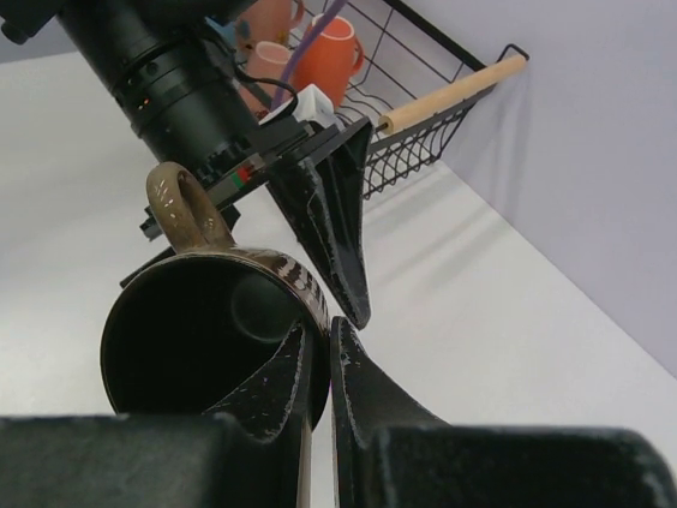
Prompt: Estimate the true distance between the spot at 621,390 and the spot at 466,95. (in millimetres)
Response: around 389 millimetres

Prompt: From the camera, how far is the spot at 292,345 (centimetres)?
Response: around 11.6 centimetres

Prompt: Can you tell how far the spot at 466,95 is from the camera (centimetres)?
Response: around 47.3 centimetres

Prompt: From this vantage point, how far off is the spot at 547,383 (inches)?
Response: around 20.7 inches

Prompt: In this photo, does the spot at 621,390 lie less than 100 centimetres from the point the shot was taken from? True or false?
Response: true

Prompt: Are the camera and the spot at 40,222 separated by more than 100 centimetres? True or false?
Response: false

